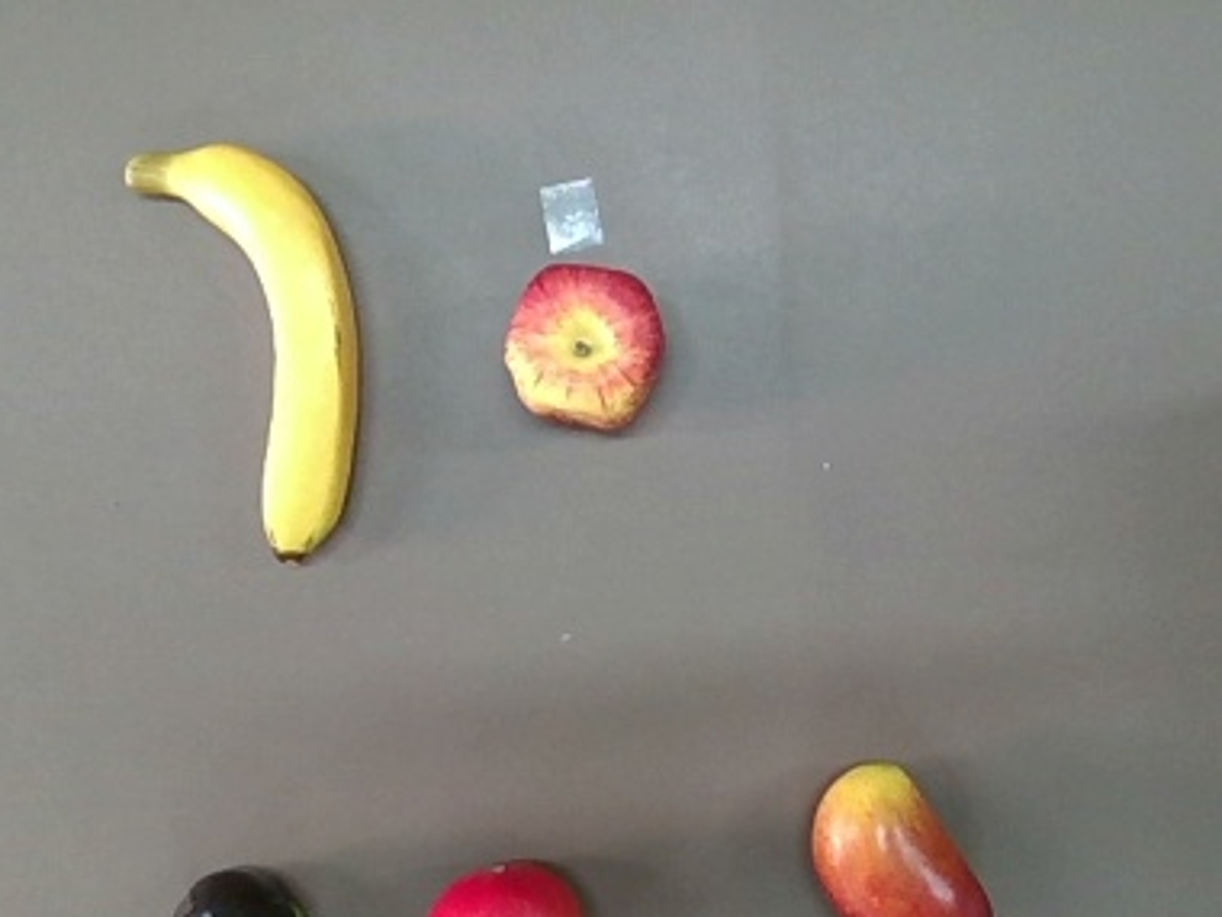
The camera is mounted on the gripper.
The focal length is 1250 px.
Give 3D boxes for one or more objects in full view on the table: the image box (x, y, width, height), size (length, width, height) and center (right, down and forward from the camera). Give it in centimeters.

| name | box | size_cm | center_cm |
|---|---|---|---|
| yellow banana | [125, 145, 235, 415] | [18.8, 7.7, 3.0] | [-14.7, -5.6, 56.8] |

